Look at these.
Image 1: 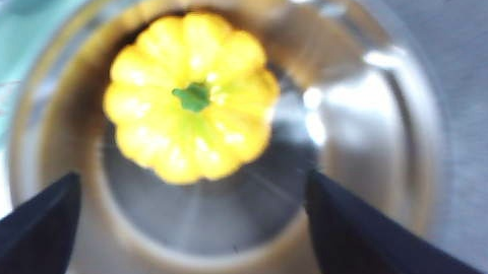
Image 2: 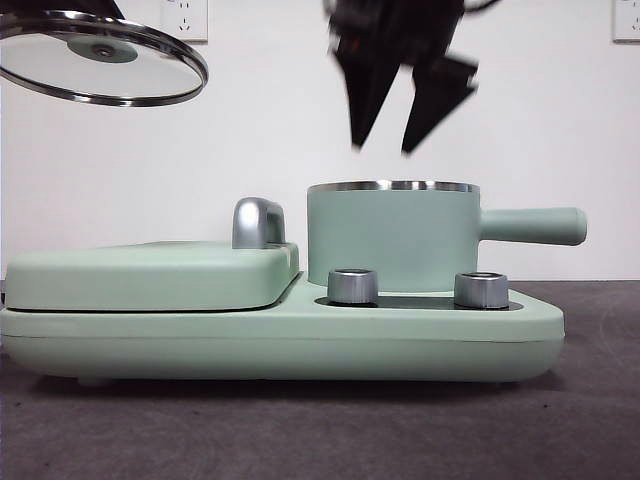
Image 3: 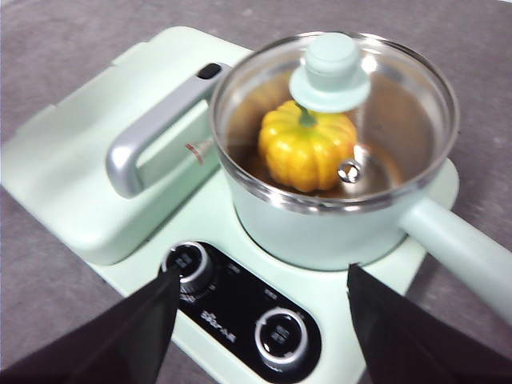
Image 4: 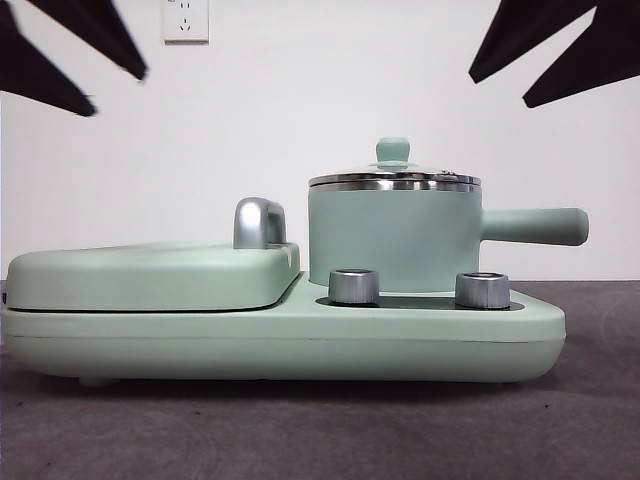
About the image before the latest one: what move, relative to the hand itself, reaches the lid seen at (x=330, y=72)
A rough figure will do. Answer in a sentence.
Shift 4 cm right, 6 cm up and 11 cm forward.

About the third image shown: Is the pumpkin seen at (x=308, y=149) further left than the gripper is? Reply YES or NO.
NO

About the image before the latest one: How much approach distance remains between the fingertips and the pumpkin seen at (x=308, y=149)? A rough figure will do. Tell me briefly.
Estimated 16 cm.

